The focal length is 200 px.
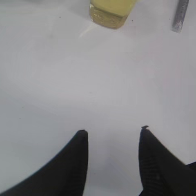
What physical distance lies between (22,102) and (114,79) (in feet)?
0.472

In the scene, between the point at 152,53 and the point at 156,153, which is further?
the point at 152,53

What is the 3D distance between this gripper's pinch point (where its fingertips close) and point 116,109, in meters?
0.200

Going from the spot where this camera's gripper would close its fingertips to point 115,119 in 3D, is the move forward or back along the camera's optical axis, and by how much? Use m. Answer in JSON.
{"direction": "forward", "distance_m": 0.198}

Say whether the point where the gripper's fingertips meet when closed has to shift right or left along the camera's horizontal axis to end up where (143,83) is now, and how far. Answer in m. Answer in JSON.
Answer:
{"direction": "right", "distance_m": 0.065}

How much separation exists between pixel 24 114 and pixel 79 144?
23.0 centimetres

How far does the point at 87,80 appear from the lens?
0.318 metres

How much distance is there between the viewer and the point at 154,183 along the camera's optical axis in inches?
3.41

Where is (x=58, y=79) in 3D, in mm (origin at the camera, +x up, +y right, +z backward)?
(29, -61, -314)

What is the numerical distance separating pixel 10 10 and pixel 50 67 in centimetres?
10.2

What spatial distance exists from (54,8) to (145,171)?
29.2 cm

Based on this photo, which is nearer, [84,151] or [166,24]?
[84,151]

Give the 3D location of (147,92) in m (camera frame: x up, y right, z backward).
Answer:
(0.009, 0.081, -0.326)

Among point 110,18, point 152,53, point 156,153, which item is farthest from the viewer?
point 152,53

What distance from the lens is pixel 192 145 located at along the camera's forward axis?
1.084ft

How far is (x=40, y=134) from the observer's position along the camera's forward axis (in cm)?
30.8

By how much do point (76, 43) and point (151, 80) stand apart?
0.135 metres

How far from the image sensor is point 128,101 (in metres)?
0.323

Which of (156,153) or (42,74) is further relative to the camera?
(42,74)

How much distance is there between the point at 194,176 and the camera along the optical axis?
71 mm

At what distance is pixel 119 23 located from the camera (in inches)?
12.07

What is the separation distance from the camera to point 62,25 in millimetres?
317

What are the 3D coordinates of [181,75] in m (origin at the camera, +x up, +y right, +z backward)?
(0.038, 0.141, -0.333)

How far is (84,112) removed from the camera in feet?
1.035

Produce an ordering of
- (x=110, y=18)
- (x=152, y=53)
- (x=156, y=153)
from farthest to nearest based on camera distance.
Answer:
(x=152, y=53) > (x=110, y=18) > (x=156, y=153)

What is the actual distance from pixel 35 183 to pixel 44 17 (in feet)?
0.968

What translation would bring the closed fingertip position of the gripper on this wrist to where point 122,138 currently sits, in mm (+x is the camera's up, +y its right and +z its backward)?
(-36, 29, -198)
